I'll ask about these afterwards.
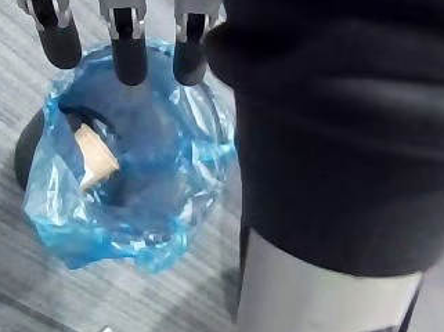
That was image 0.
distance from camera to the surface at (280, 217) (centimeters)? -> 6.7 centimeters.
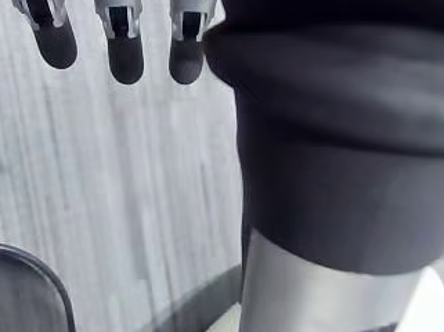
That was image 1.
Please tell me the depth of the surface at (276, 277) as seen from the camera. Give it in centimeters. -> 7.4 centimeters.
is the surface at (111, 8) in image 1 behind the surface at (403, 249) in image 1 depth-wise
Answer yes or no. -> Yes.
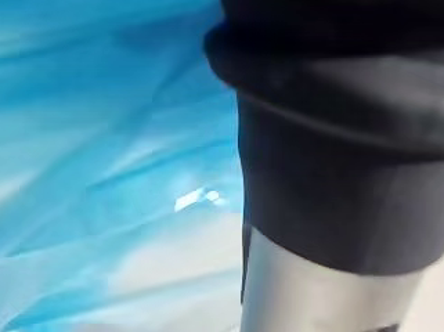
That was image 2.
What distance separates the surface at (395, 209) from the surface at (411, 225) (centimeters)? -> 0.6 centimeters.
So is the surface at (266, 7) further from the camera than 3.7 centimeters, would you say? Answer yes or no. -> Yes.
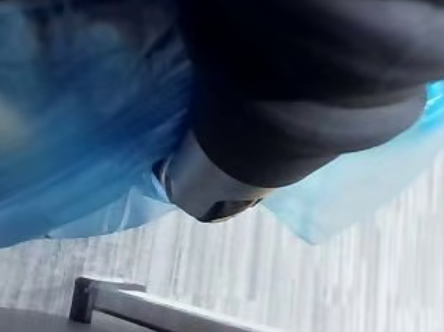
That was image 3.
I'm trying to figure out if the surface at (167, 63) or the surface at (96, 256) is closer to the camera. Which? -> The surface at (167, 63).
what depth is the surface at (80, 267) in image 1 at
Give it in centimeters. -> 69.1 centimeters.
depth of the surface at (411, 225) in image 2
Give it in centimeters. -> 9.2 centimeters.
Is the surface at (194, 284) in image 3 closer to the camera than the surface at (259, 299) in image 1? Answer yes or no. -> No.
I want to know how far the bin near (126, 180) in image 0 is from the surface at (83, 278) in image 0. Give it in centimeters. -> 17.6 centimeters.
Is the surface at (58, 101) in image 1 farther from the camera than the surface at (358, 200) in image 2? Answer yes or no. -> Yes.
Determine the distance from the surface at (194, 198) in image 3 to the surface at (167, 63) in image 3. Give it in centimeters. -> 3.7 centimeters.
